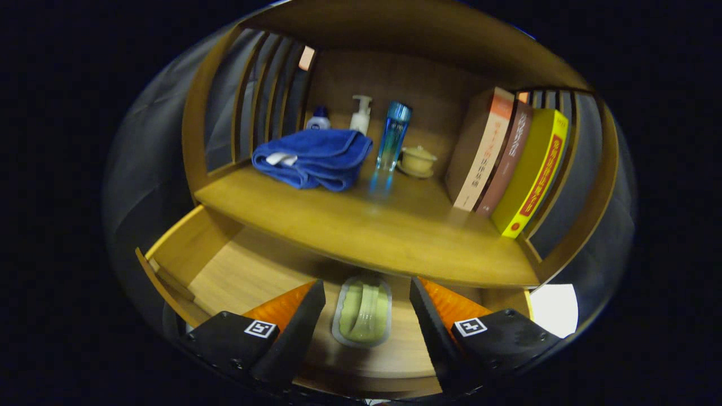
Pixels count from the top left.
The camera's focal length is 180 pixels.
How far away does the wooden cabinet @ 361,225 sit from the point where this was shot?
21.5 cm

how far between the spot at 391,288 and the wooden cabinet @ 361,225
12.0 cm

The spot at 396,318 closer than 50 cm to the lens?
yes

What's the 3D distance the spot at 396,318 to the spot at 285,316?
17.8 cm

